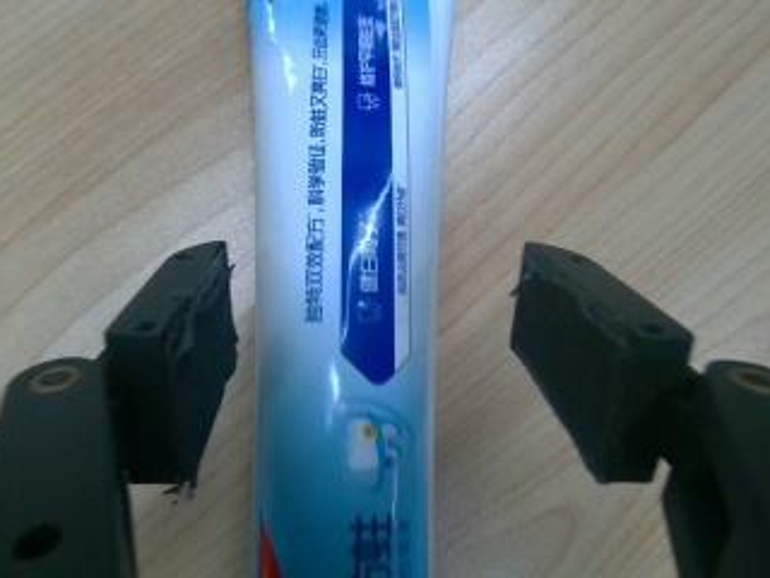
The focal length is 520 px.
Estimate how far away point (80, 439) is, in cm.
6.0
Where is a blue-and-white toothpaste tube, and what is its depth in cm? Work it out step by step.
Position in the image: (350, 54)
Opposite edges: (258, 289), (434, 289)
Span in the image = 434 - 258 = 176 px
Real span: about 3.7 cm
Distance from the camera = focal length * real span / span in the image = 520 * 3.7 / 176 = 10.9 cm
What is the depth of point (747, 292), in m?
0.142
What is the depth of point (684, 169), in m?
0.145
